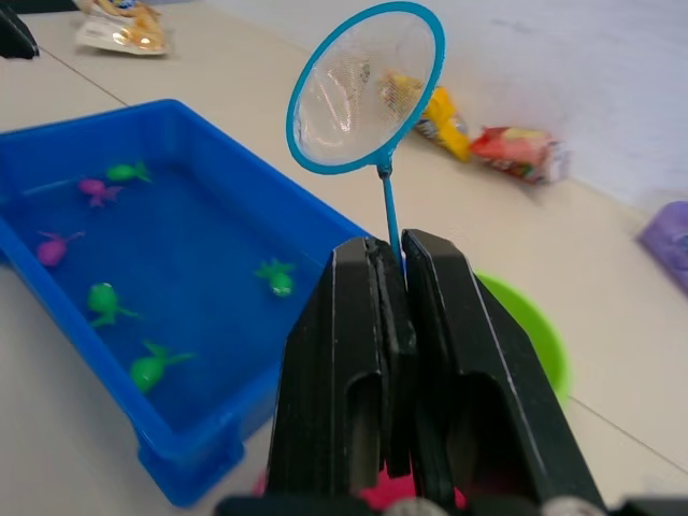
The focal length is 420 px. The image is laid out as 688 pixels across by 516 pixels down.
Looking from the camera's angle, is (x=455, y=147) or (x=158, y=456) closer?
(x=158, y=456)

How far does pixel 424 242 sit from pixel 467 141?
0.58 m

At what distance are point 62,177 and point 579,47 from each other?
64.3 centimetres

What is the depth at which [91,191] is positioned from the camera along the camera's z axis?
371 mm

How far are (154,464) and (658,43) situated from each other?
0.69m

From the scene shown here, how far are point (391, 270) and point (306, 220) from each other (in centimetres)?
28.5

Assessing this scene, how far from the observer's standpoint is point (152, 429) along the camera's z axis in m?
0.18

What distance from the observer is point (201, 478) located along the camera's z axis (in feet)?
0.71

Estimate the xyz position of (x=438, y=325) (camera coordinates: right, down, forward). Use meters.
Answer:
(0.014, 0.011, 0.063)

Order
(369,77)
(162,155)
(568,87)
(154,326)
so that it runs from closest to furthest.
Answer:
(369,77)
(154,326)
(162,155)
(568,87)

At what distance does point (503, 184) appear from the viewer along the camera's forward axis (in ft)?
1.92

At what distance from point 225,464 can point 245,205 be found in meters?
0.24

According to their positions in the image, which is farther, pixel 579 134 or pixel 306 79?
pixel 579 134

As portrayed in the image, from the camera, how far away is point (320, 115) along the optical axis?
0.577ft

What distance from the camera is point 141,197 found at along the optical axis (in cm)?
38.7

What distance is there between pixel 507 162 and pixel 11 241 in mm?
566

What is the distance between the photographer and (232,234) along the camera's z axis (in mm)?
376

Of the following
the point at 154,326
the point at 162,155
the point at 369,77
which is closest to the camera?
the point at 369,77

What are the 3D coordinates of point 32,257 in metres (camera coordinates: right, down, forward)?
(-0.183, 0.002, 0.243)

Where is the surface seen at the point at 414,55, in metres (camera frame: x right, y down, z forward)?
(0.027, -0.076, 0.160)

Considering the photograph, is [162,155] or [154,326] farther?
[162,155]

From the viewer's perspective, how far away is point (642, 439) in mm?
322

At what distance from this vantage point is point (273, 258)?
36.5 cm
